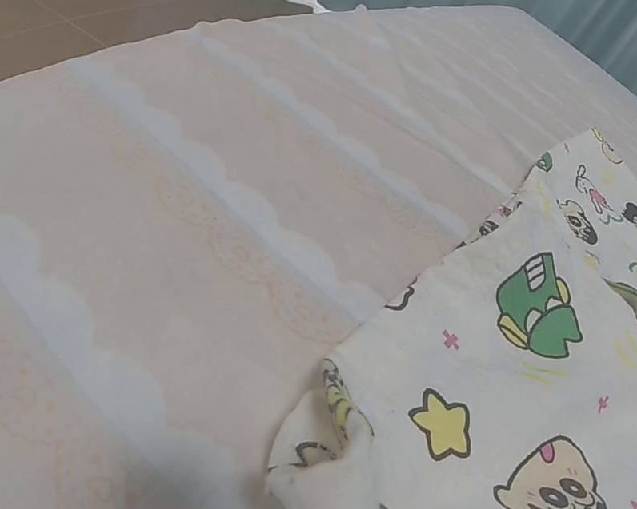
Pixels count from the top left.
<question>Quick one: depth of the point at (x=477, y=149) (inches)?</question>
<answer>Roughly 10.3 in.</answer>
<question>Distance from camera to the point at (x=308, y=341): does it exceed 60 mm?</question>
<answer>Yes.</answer>
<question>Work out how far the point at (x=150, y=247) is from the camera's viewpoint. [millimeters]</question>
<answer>Roughly 127 mm.</answer>
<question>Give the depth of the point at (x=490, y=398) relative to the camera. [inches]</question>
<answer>Roughly 4.8 in.</answer>
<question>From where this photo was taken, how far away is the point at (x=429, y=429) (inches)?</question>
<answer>Roughly 4.3 in.</answer>
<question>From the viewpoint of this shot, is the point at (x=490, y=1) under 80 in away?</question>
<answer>Yes.</answer>
